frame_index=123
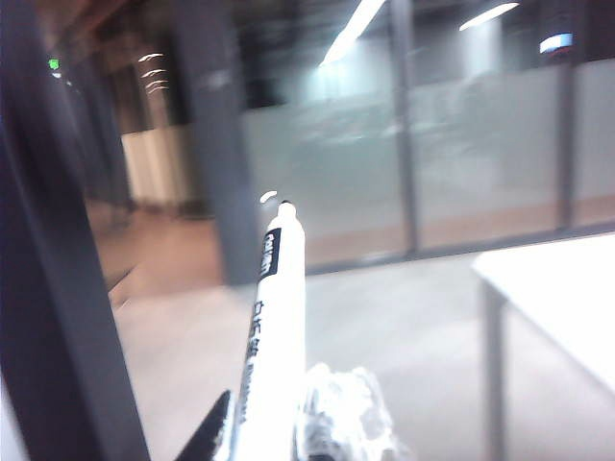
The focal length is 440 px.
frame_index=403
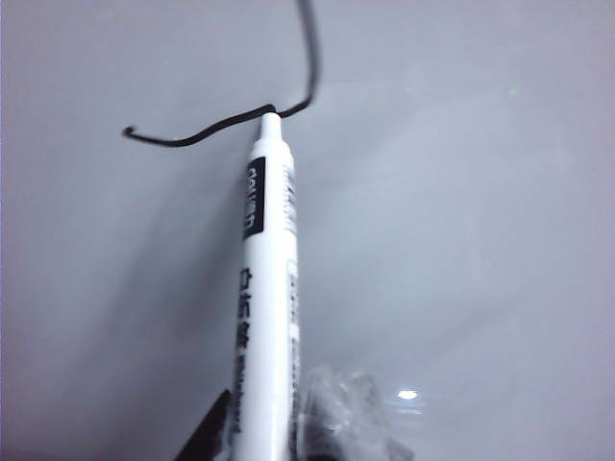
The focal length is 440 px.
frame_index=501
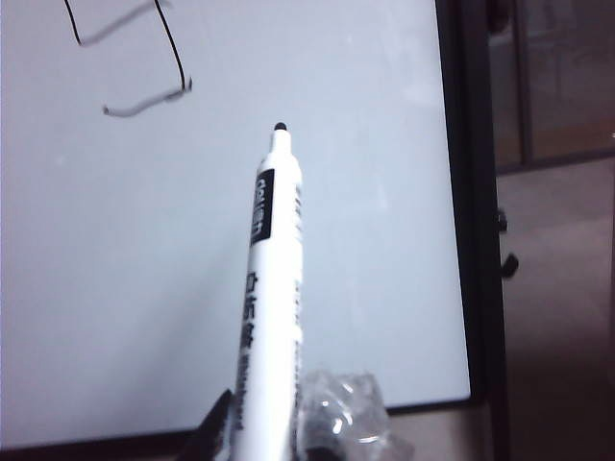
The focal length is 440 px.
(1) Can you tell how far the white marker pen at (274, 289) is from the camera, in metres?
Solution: 0.11 m
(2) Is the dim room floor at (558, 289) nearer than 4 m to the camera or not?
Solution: Yes
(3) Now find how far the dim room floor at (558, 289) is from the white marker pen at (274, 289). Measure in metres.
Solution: 1.98 m
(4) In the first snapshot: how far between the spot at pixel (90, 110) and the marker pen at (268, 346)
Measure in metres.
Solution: 3.59 m
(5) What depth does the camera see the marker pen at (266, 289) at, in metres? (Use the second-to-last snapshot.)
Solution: 0.11 m
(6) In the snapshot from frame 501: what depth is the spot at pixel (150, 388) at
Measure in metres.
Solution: 0.54 m
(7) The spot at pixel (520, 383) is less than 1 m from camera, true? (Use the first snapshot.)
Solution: No
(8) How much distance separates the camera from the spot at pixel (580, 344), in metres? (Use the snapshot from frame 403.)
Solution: 0.18 m
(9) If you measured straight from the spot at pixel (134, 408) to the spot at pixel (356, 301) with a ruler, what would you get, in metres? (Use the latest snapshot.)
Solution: 0.32 m
